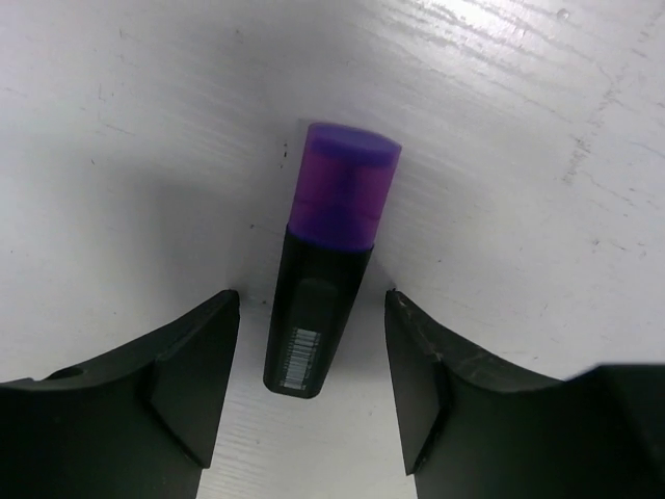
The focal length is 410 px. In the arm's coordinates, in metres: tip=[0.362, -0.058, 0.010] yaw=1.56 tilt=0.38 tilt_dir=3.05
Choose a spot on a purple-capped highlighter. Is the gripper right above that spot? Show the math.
Purple-capped highlighter: pixel (333, 259)
Where the gripper would land: (310, 299)
Error right in the picture ≈ 0.008 m
Error up in the picture ≈ 0.027 m
Picture right, in the arm's axes = (cos(yaw), sin(yaw)) = (cos(1.56), sin(1.56)) = (0.011, 1.000)
Picture up, in the arm's axes = (-sin(yaw), cos(yaw)) = (-1.000, 0.011)
Move = error right · picture right + error up · picture up = 0.008 · (0.011, 1.000) + 0.027 · (-1.000, 0.011) = (-0.027, 0.008) m
Target = tip + move = (0.362, -0.058) + (-0.027, 0.008) = (0.335, -0.050) m
Distance to move = √((-0.027)² + 0.008²) = 0.028 m
Lined up (within 0.02 m)? 0.028 ≥ 0.02, so no
